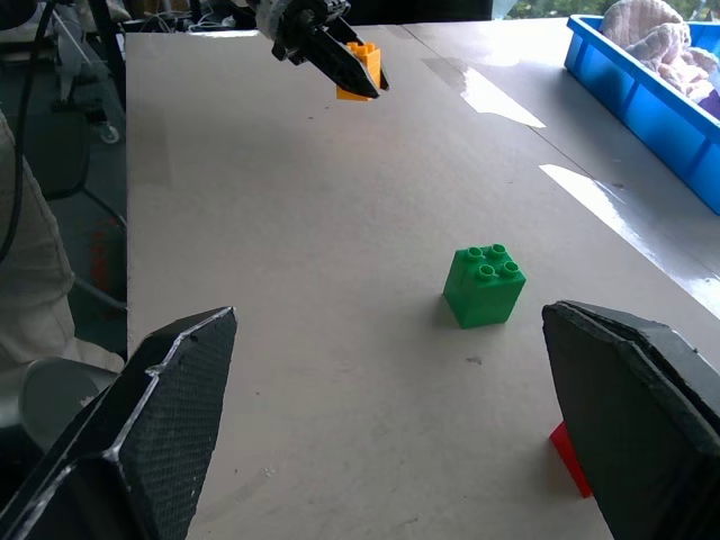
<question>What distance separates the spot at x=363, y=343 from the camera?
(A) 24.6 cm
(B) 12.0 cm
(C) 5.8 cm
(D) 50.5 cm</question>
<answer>(A)</answer>
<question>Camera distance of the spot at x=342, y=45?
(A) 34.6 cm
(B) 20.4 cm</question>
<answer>(A)</answer>
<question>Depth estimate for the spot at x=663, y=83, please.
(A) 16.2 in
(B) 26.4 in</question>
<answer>(A)</answer>
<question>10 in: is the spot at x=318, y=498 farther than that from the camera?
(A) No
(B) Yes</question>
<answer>(A)</answer>
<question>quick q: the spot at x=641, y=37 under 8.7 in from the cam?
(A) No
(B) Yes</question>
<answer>(A)</answer>
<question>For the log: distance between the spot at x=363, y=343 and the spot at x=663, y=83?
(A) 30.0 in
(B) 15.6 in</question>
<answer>(B)</answer>
